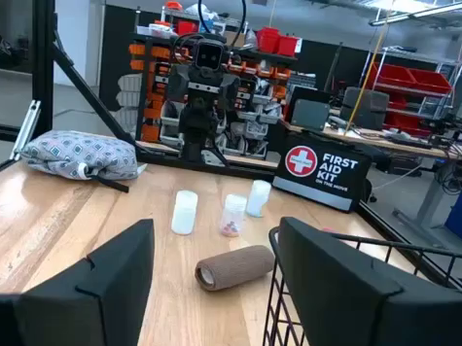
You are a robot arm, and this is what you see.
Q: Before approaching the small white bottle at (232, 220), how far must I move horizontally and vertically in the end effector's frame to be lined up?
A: right: 2.5 in, down: 7.1 in
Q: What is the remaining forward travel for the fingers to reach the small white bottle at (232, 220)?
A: 13.3 in
